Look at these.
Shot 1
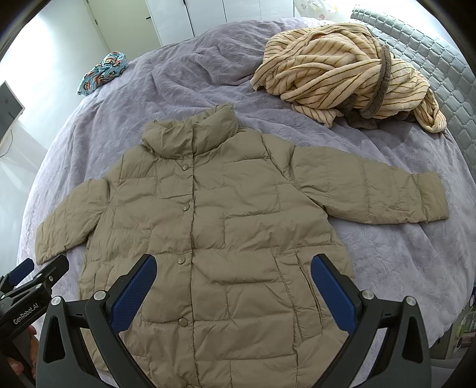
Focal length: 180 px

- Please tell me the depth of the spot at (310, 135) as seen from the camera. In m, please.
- 0.403 metres
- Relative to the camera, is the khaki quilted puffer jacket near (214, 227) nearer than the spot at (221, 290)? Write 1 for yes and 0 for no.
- 0
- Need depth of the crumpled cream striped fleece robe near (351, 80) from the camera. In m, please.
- 0.286 metres
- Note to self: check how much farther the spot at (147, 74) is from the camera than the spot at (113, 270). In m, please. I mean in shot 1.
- 0.278 metres
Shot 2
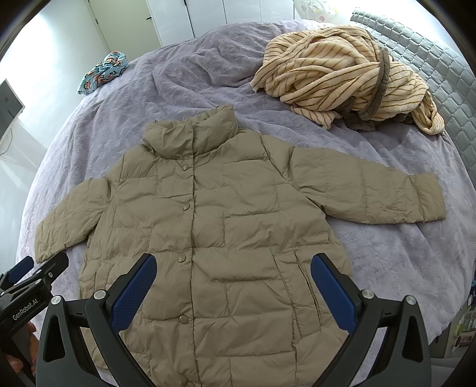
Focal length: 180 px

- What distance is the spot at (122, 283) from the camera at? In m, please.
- 0.077 metres
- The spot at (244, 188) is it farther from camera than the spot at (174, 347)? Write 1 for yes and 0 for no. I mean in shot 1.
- 1
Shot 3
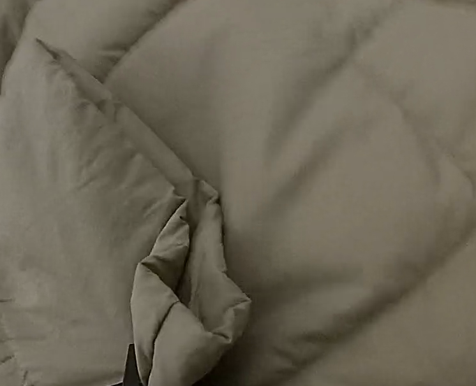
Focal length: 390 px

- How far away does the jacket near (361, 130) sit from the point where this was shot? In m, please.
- 0.092 metres
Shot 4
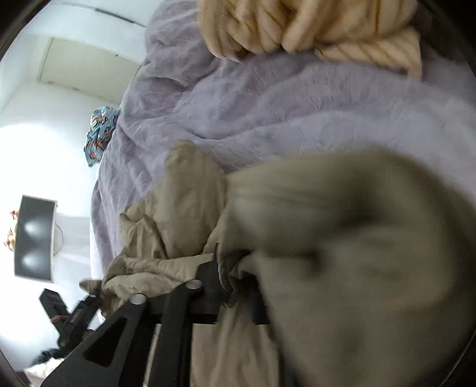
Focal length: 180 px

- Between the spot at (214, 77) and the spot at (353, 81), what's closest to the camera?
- the spot at (353, 81)
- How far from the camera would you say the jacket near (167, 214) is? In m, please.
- 0.178 metres
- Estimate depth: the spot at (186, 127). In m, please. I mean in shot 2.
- 0.393 metres
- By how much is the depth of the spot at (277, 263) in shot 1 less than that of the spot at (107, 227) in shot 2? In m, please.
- 0.057 metres
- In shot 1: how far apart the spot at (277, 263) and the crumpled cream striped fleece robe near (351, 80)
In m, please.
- 0.426 metres
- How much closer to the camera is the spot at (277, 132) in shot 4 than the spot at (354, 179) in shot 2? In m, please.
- 0.148 metres
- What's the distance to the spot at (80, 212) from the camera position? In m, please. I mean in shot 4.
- 1.299 metres
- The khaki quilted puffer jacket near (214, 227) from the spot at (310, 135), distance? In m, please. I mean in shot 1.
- 0.316 metres
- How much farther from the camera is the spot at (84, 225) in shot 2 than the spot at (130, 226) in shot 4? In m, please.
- 0.075 metres
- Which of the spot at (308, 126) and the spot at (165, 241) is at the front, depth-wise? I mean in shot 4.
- the spot at (308, 126)
